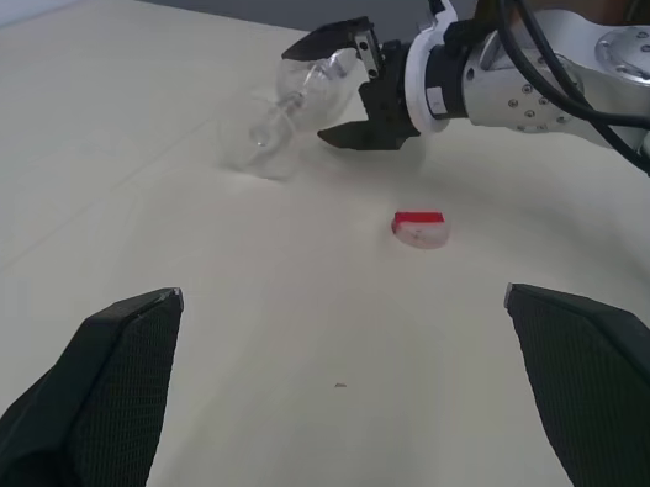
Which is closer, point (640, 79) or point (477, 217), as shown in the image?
point (640, 79)

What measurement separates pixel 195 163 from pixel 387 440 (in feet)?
0.886

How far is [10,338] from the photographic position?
249 millimetres

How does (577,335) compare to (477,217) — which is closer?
(577,335)

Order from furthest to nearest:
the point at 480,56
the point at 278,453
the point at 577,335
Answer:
the point at 480,56 > the point at 278,453 > the point at 577,335

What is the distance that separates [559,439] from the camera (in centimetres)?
8.3

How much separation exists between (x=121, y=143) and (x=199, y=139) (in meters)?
0.067

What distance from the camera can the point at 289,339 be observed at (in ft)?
0.857

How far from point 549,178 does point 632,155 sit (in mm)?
124

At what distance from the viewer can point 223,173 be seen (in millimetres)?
385

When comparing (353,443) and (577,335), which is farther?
(353,443)

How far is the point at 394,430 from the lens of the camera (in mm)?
222

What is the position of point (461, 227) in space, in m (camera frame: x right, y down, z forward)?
(0.096, -0.011, 0.346)

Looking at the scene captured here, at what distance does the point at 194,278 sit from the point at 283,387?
0.319 feet

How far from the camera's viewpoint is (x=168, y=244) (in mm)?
317

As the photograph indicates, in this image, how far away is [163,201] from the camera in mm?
354

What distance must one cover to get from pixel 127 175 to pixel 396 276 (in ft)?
0.738

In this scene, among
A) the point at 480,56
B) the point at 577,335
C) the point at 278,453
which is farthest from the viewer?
the point at 480,56

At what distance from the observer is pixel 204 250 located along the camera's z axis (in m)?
0.315

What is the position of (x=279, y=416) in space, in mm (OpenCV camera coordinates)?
(-21, 81, 224)

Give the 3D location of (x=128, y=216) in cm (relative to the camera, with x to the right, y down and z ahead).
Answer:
(-13.8, -1.9, 33.7)

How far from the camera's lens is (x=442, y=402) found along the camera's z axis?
234mm

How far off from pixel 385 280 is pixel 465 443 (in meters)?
0.111
